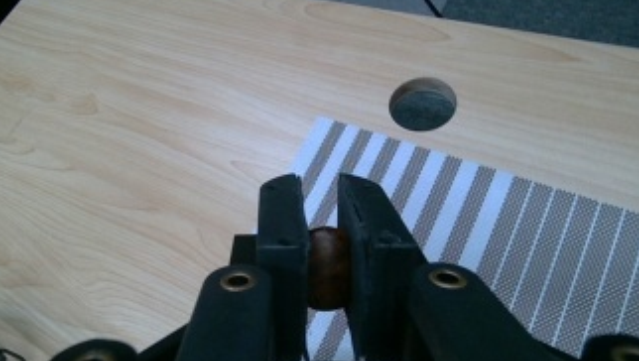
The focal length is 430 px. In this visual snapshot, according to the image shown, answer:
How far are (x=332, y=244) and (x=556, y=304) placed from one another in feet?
0.733

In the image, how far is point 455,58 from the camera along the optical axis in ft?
1.148

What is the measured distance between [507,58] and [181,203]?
0.279 meters

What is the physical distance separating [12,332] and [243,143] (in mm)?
243

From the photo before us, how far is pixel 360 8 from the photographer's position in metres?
0.395

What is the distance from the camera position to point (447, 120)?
1.103 feet

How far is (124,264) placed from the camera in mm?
334

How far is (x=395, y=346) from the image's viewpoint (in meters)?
0.082

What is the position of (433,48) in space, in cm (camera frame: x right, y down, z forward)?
(9.2, -10.7, 35.9)

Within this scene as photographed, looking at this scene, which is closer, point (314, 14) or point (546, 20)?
point (314, 14)

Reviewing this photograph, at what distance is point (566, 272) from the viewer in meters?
0.268

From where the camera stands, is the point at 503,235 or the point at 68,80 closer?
the point at 503,235

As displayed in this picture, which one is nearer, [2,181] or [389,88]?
[389,88]

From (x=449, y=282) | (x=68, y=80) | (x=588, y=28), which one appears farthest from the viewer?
(x=588, y=28)

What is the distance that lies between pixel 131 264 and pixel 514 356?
330mm

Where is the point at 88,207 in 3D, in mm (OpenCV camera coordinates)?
(-205, 24, 366)

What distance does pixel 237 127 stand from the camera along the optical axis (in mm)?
368

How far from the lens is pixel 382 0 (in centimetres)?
126.6

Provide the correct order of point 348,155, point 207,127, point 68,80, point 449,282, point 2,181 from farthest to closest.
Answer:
point 68,80 → point 2,181 → point 207,127 → point 348,155 → point 449,282

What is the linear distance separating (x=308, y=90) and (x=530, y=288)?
22.0cm

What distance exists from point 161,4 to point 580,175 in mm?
429

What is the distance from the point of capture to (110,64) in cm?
44.1

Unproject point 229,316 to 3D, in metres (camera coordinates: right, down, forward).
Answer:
(-0.013, 0.020, 0.061)
